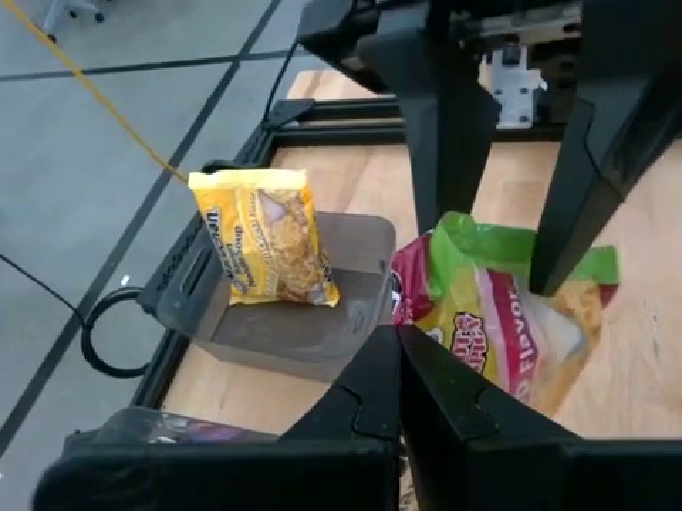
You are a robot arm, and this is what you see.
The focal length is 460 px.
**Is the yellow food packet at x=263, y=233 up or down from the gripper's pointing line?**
Down.

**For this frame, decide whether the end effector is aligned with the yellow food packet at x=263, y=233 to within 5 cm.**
Nope.

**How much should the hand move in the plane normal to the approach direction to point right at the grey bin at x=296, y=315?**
Left by 6.5 cm / down by 15.6 cm.

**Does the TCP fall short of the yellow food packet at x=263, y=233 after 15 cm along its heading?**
Yep.

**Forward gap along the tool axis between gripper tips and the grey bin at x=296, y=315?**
32.2 cm.

